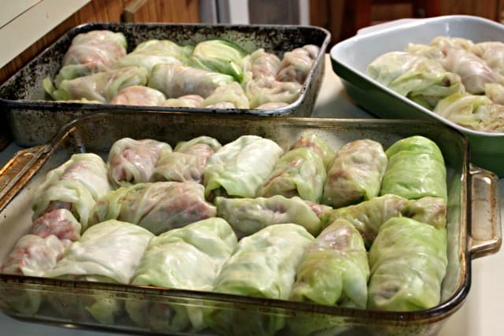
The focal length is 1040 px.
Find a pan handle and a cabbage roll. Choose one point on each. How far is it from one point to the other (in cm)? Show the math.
Pan handle: at (484, 213), depth ≈ 85.0 cm
Cabbage roll: at (154, 205), depth ≈ 89.2 cm
Offset in the image plane ≈ 27.2 cm
Depth offset = 89.2 - 85.0 = 4.2 cm
Straight-line distance = sqrt(offset in the image plane^2 + depth offset^2) = sqrt(27.2^2 + 4.2^2) = 27.5 cm
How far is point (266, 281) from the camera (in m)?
0.79
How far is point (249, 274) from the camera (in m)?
0.79
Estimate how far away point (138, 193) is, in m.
0.91
